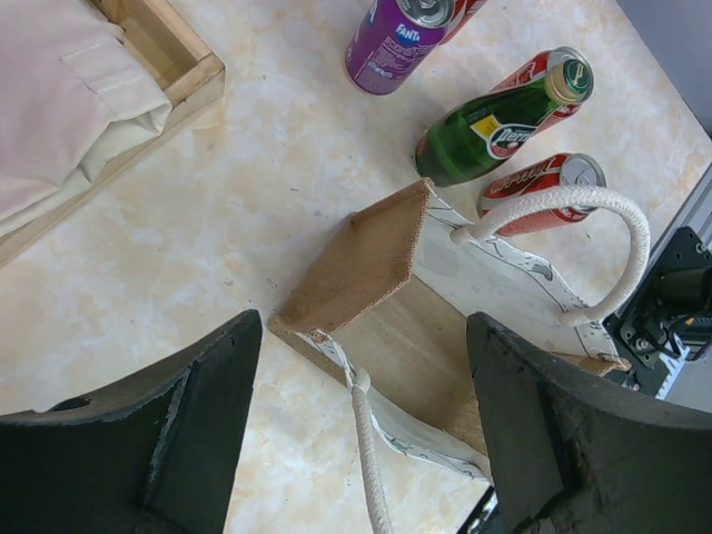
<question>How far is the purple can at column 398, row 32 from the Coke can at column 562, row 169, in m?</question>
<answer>approx. 0.180 metres</answer>
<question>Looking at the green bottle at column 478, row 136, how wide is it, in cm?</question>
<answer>approx. 5.0 centimetres</answer>
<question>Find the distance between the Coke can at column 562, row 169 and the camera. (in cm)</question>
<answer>approx. 37.6 centimetres</answer>
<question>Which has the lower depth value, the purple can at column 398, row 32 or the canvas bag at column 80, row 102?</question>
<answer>the canvas bag</answer>
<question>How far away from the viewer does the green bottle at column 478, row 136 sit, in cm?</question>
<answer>approx. 36.0 centimetres</answer>
